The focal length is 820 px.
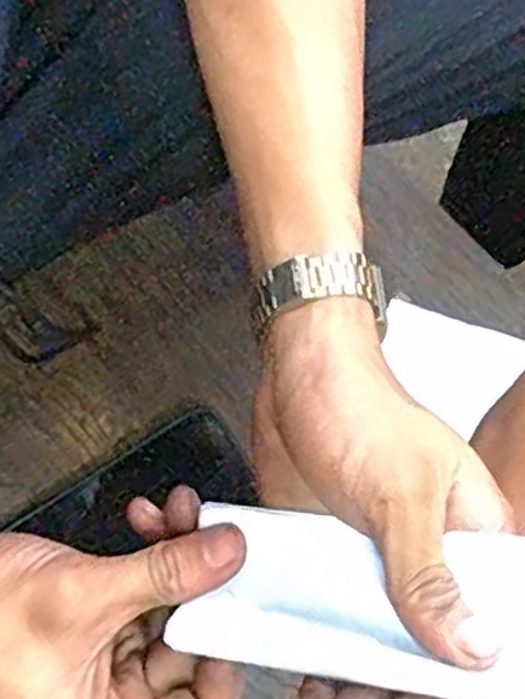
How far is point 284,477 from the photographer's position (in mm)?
284

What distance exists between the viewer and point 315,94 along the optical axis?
29.9 centimetres

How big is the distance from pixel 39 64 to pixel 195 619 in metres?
0.318

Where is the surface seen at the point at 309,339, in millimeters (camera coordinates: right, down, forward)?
(17, -4, 276)

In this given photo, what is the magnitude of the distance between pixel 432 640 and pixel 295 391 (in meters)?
0.087

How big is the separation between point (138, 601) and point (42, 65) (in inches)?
12.08

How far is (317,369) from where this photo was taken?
26.6 centimetres

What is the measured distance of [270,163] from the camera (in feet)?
0.985

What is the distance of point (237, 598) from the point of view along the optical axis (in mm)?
286

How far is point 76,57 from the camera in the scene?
459 mm

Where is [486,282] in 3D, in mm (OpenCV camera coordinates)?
(152, -45, 541)

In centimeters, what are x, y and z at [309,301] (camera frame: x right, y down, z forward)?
(1.7, -1.6, 28.1)

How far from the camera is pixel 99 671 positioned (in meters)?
0.281

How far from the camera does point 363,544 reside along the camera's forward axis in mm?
271

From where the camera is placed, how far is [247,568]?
0.287 metres
